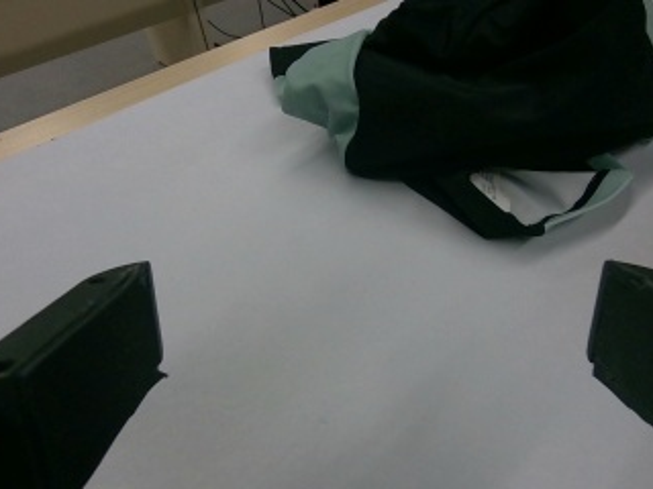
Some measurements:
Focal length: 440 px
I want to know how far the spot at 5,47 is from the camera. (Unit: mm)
1326 mm

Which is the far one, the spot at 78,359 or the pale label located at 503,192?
the pale label located at 503,192

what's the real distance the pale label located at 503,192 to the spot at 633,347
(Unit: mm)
179 mm

